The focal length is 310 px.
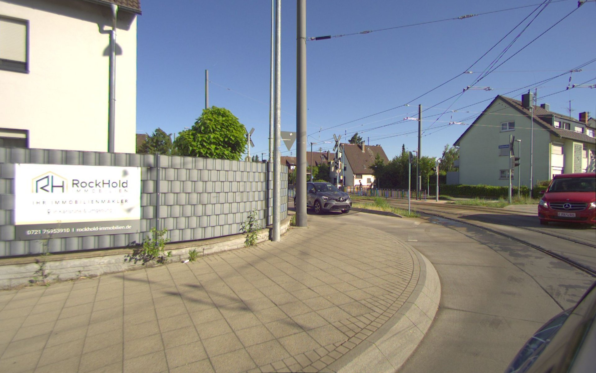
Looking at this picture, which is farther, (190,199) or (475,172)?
(475,172)

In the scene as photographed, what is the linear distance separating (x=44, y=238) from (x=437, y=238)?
842 cm

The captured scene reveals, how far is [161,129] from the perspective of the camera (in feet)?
169

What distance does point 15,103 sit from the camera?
845 centimetres

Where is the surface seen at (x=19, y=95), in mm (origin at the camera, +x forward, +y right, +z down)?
(8499, -7575, -2325)

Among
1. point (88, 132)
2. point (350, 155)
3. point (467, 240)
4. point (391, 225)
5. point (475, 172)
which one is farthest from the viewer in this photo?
point (350, 155)

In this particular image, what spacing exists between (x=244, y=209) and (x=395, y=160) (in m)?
42.9

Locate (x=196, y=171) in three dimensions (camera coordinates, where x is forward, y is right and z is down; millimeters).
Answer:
(5402, -1710, -200)

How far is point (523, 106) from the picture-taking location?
35.0 m

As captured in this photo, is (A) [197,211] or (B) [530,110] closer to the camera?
(A) [197,211]

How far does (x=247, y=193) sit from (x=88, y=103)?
6508 mm

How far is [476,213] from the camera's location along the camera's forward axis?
1488 cm

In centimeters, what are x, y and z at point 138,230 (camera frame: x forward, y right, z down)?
(485, -244, 72)

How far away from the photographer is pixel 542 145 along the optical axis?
3353cm

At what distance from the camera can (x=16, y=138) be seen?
29.0ft

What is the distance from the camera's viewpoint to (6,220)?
4095mm

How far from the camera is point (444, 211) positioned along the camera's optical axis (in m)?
15.8

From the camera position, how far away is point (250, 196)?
6.45 meters

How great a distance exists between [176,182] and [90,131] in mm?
6045

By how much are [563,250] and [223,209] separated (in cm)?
744

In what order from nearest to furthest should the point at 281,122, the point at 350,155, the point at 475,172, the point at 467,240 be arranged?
1. the point at 281,122
2. the point at 467,240
3. the point at 475,172
4. the point at 350,155

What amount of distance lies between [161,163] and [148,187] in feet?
1.43

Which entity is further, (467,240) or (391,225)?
(391,225)
